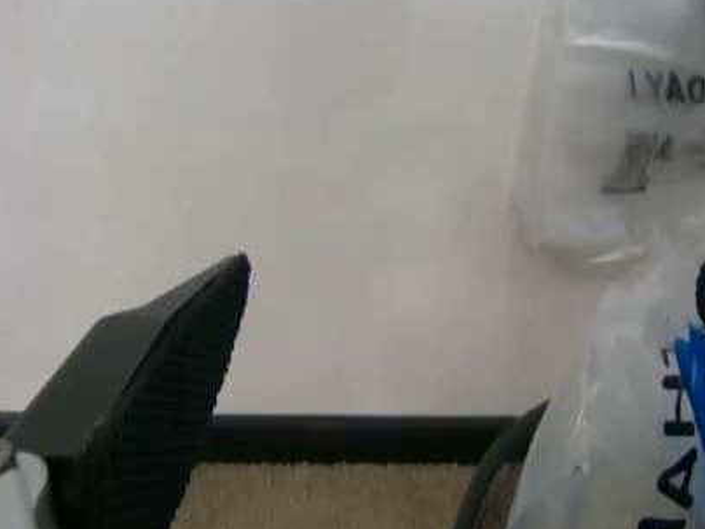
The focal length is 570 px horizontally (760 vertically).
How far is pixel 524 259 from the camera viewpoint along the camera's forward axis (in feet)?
1.581

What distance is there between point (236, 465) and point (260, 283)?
166 millimetres

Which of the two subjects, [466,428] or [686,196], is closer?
[686,196]

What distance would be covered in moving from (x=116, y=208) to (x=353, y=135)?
21.6 centimetres

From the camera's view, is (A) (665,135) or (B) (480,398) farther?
(B) (480,398)

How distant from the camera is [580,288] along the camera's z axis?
491mm

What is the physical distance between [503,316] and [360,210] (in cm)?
15.7

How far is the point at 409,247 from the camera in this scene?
489 mm

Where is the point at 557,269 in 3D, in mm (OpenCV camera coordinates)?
(183, 3, 482)

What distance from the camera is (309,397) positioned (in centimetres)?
57.3

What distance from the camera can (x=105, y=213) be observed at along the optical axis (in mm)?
518

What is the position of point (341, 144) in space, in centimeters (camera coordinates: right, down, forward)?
(-0.6, -7.1, 45.6)

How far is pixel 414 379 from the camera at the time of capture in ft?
1.827

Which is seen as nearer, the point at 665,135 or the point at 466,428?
the point at 665,135

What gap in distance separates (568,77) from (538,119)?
0.035m

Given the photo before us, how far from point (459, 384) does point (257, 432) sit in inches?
8.12

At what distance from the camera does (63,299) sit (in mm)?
566

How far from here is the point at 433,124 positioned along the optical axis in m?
0.437

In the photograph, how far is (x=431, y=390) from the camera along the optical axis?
561 mm

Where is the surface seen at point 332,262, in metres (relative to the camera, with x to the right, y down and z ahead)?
(-0.014, -0.001, 0.504)

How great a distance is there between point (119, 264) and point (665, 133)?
46.9cm
